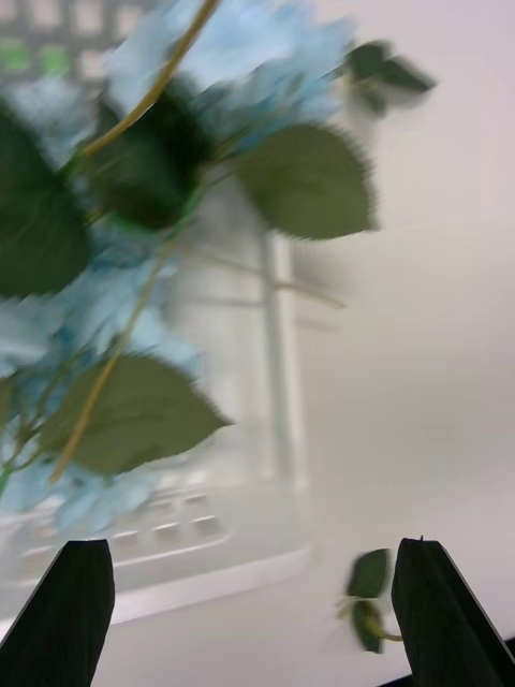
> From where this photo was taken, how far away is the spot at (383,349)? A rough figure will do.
About 0.40m.
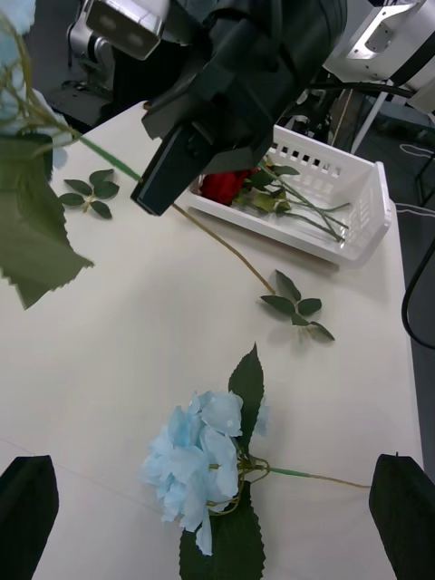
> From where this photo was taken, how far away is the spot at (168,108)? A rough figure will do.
About 0.23m.
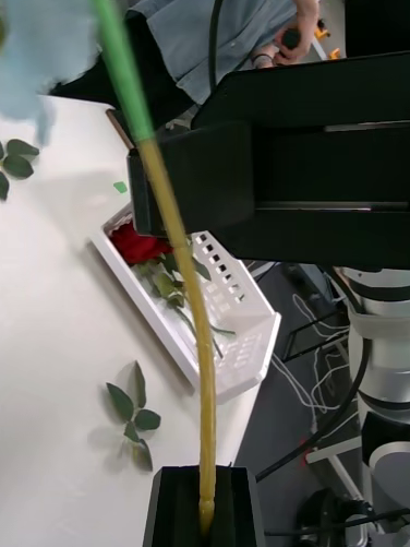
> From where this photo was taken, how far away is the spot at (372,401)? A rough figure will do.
About 0.37m.
